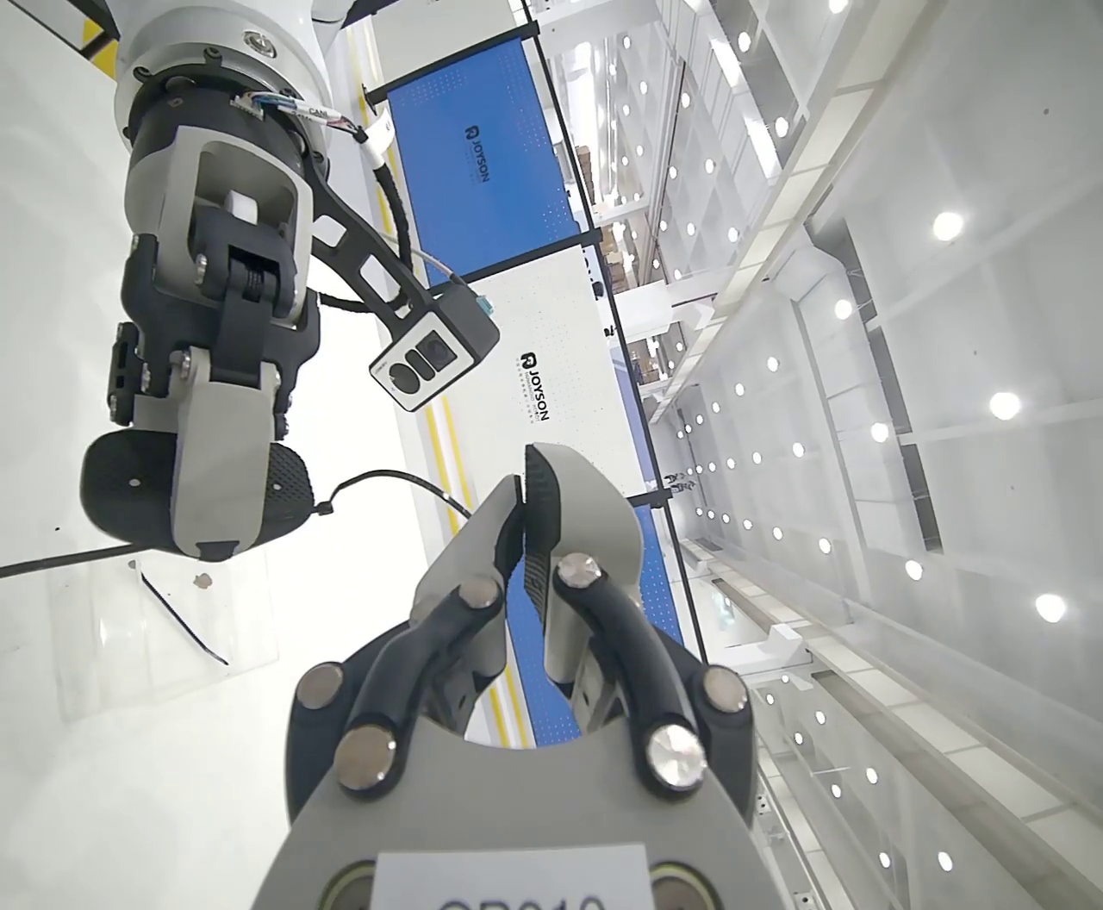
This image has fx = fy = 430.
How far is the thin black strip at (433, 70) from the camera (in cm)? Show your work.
Real span ≈ 65.3 cm
Opposite edges: (366, 99), (537, 26)
Apparent span = √((537 − 366)² + (99 − 26)²) = 186 px
Depth = focal length × real span / apparent span = 430 × 65.3 / 186 = 151.0 cm
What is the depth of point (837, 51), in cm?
211.0
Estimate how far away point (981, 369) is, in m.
2.30
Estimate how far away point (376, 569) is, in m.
0.51
